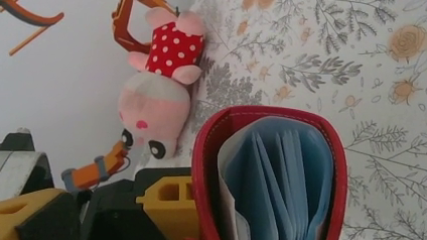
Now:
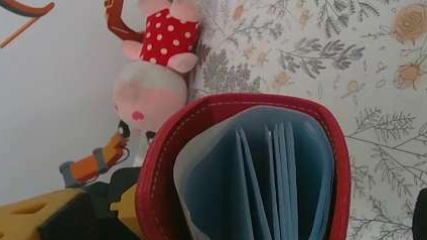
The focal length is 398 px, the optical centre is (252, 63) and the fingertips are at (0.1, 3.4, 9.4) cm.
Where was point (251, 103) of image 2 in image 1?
[263, 114]
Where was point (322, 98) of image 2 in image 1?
[321, 111]
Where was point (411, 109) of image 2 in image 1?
[404, 123]
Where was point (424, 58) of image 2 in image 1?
[417, 76]
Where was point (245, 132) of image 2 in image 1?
[261, 139]
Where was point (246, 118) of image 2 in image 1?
[260, 127]
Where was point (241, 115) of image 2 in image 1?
[256, 124]
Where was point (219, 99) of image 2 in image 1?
[237, 109]
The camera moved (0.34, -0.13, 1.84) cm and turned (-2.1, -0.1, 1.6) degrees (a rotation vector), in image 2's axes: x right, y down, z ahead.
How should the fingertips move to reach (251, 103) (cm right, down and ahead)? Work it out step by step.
Match in image 1: (263, 114)
Lens distortion: too large to triangulate
Estimated depth ≈ 12.9 cm
Right of the camera = (x - centre x) * depth / focal length = (251 - 252) * 12.9 / 398 = 0.0 cm
Down from the camera = (y - centre y) * depth / focal length = (103 - 63) * 12.9 / 398 = 1.3 cm
Offset = (right, down, depth) - fingertips = (0.0, 1.3, 12.9) - (0.1, 3.4, 9.4) = (-0.1, -2.1, 3.5) cm
If I closed now, would that point be between the fingertips? no
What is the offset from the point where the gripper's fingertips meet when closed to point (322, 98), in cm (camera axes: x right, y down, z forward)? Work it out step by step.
Match in image 1: (321, 111)
Lens distortion: small
Corrected for the turn = (321, 111) rotated by (2.1, 0.1, -1.6) degrees = (323, 94)
Parallax in y = 94 - 98 = -4 px, too small to triangulate
Estimated depth ≈ 33.5 cm
Right of the camera = (x - centre x) * depth / focal length = (322 - 252) * 33.5 / 398 = 5.9 cm
Down from the camera = (y - centre y) * depth / focal length = (98 - 63) * 33.5 / 398 = 2.9 cm
Offset = (right, down, depth) - fingertips = (5.9, 2.9, 33.5) - (0.1, 3.4, 9.4) = (5.8, -0.5, 24.1) cm
If I closed now, would that point be between the fingertips? no
